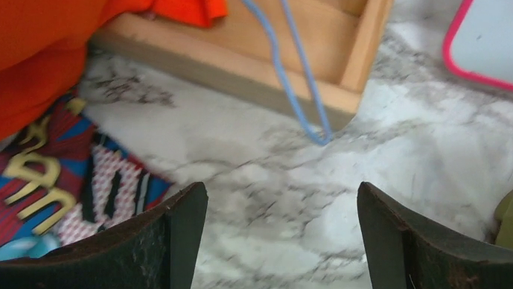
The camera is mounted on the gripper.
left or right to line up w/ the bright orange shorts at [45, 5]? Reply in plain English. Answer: With the gripper as reference, the bright orange shorts sit to the left.
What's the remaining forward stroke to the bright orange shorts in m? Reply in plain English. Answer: The bright orange shorts lie ahead of the gripper tips, along the gripper axis, by 0.039 metres.
